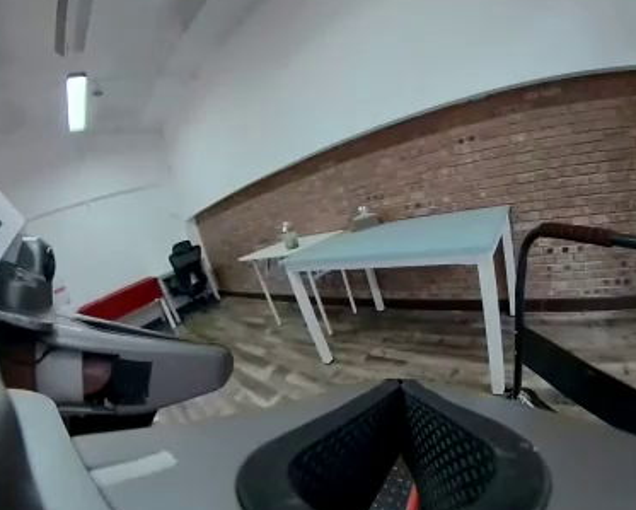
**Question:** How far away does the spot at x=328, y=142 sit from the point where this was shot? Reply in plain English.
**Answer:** The distance between the lens and the spot at x=328, y=142 is 6.0 feet.

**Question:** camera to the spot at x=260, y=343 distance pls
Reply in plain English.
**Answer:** The spot at x=260, y=343 lies at roughly 7.3 feet from the camera.

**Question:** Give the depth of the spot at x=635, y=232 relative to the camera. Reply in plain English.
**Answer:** The distance from the camera to the spot at x=635, y=232 is 2.2 feet.

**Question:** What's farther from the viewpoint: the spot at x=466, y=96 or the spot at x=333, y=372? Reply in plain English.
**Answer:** Comparing the spot at x=466, y=96 with the spot at x=333, y=372, the object at greater depth is the spot at x=333, y=372.

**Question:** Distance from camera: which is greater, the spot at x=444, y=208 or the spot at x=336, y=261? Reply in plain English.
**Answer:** Of the spot at x=444, y=208 and the spot at x=336, y=261, the more remote from the camera is the spot at x=444, y=208.

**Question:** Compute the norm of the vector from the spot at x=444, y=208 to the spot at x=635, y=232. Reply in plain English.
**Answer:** A straight line from the spot at x=444, y=208 to the spot at x=635, y=232 would be 3.9 feet long.

